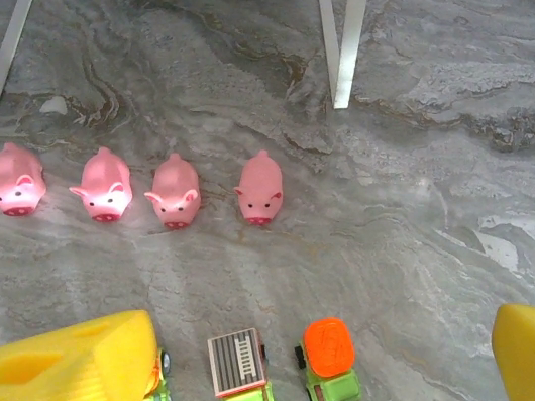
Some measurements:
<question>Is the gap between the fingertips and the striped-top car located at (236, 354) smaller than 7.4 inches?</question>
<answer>Yep</answer>
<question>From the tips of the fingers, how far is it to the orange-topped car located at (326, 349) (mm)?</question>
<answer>133 millimeters</answer>
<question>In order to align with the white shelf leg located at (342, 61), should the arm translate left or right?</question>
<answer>Right</answer>
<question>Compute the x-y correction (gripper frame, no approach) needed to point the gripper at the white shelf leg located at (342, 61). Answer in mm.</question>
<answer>16 millimeters to the right / 28 millimeters up</answer>
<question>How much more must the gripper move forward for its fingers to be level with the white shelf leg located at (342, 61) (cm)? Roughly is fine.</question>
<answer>22 centimeters</answer>
